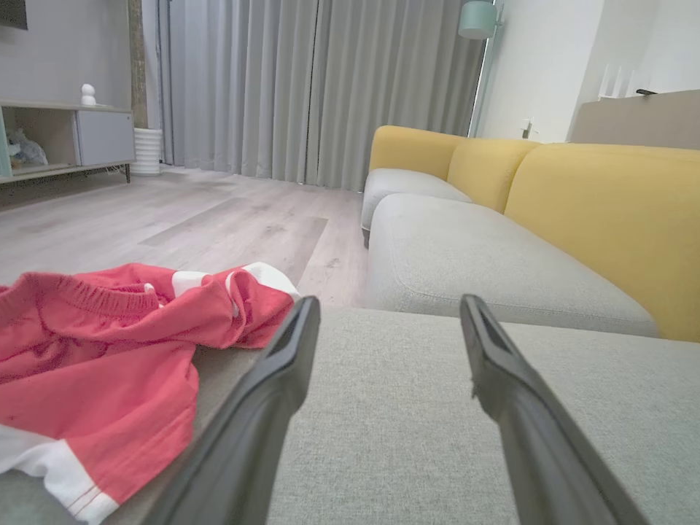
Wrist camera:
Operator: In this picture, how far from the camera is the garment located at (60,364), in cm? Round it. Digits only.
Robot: 24
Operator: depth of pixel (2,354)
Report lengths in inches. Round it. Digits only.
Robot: 8
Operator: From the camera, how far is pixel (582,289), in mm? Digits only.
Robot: 686
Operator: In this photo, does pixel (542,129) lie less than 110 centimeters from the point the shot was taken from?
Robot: Nope.
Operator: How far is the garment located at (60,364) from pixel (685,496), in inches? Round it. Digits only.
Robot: 17
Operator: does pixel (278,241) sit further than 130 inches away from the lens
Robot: Nope.
